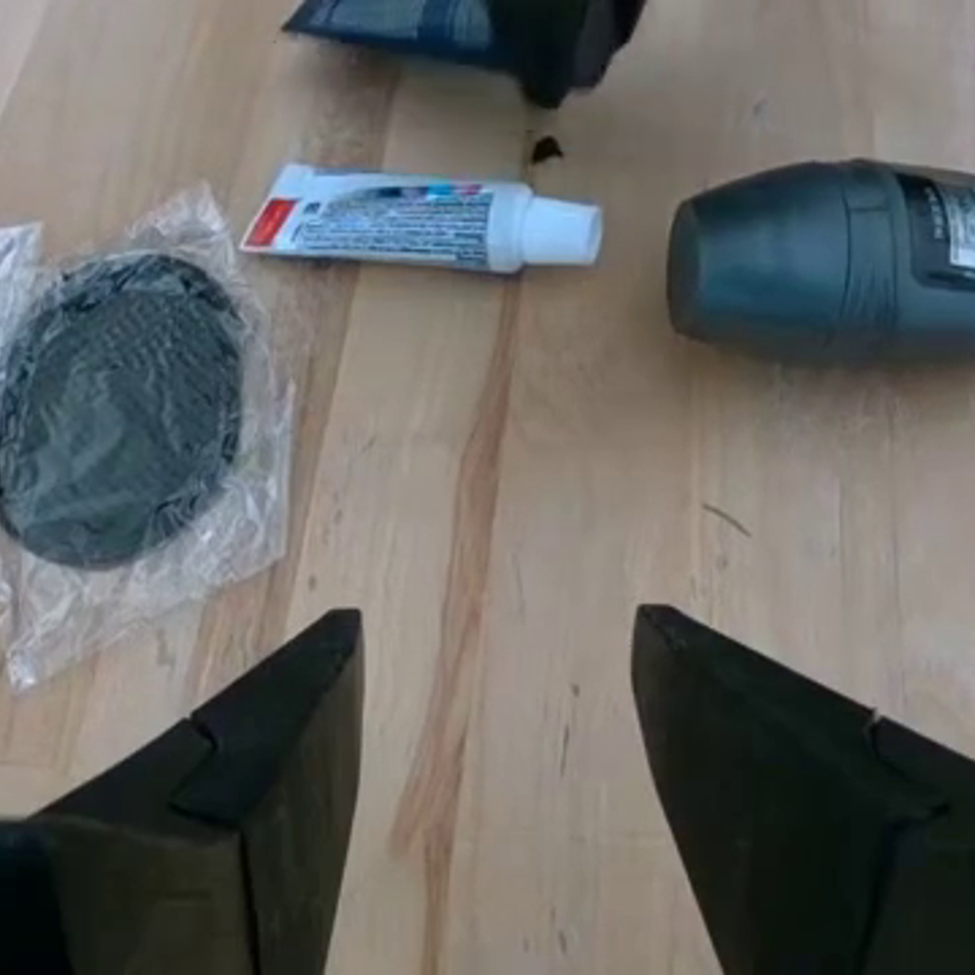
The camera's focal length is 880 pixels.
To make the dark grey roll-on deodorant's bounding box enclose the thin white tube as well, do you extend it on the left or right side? left
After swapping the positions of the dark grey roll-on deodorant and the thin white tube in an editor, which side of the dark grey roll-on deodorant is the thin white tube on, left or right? right
